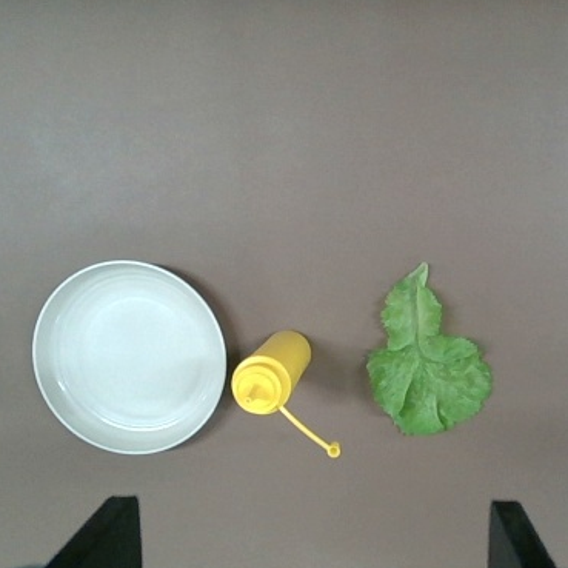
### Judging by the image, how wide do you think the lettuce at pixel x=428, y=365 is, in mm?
94

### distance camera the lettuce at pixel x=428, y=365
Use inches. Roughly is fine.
23

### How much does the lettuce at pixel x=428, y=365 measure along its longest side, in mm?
142

